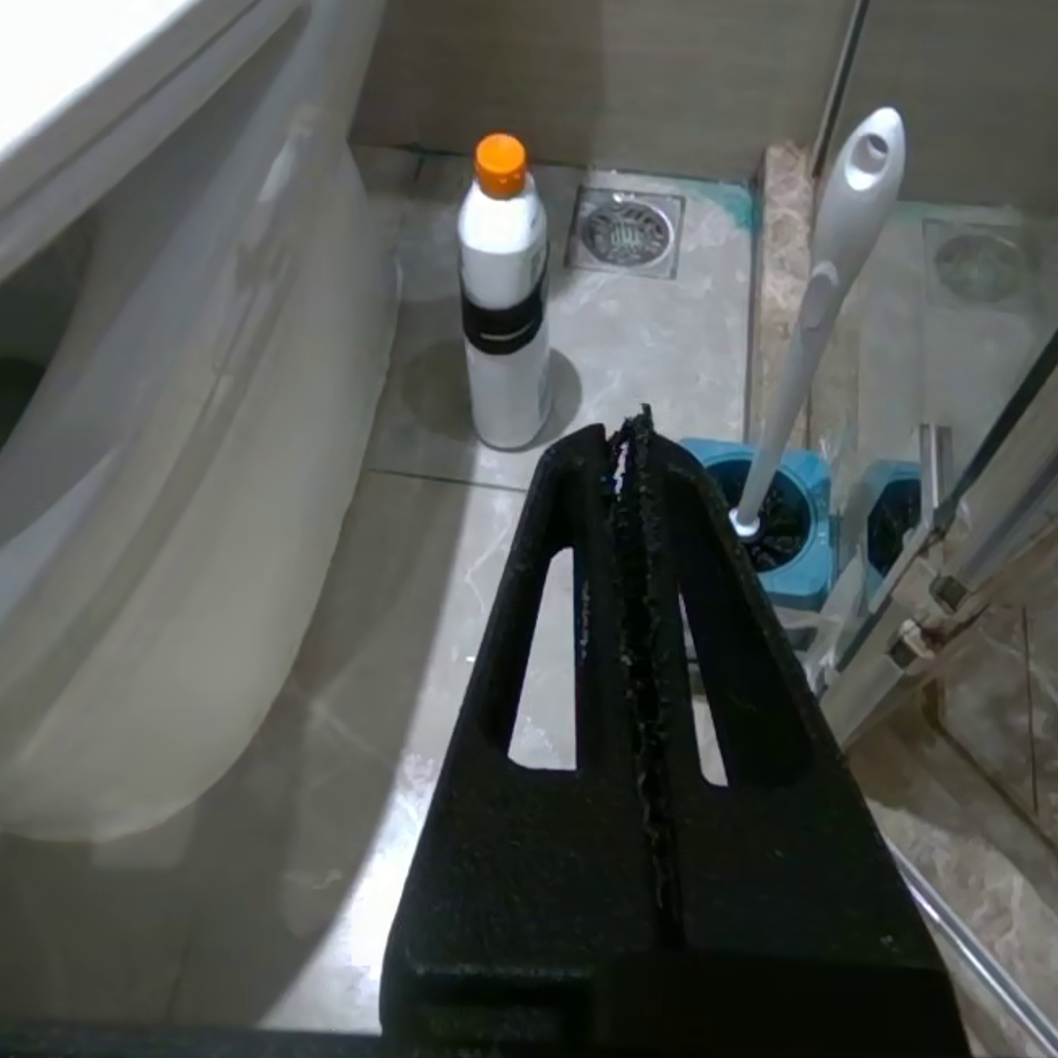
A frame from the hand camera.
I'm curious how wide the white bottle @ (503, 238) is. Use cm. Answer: 5.2 cm.
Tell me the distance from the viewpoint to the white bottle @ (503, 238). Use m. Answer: 0.642 m.
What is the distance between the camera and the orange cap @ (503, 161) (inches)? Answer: 24.4 in.
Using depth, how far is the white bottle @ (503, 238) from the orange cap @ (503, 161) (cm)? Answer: 4.6 cm.
